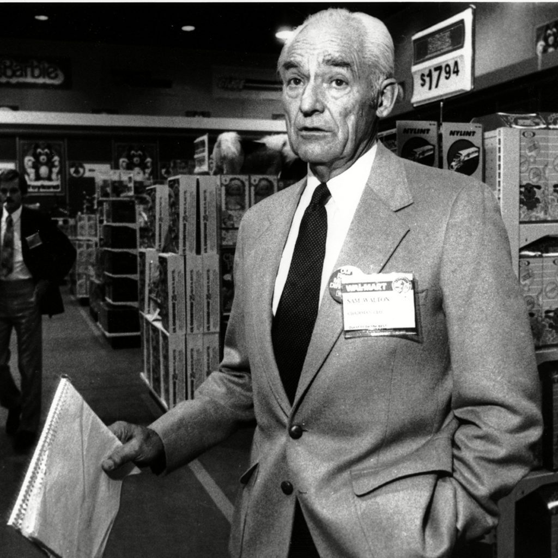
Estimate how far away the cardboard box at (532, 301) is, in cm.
227.0
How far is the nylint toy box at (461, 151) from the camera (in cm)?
224.2
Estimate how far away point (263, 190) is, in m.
5.465
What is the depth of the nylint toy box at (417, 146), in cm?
228.5
